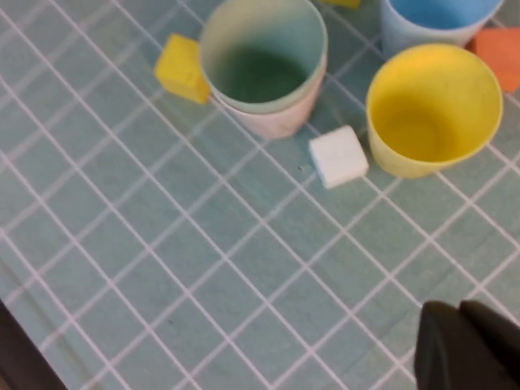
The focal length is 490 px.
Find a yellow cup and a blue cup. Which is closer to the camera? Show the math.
Yellow cup: at (434, 99), depth ≈ 36.3 cm
Blue cup: at (419, 30), depth ≈ 32.0 cm
Compare the depths: 32.0 < 36.3
Closer: blue cup
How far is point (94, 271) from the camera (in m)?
0.399
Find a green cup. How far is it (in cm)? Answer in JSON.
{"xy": [264, 46], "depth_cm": 35.6}
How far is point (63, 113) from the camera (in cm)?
42.5
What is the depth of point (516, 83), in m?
0.357
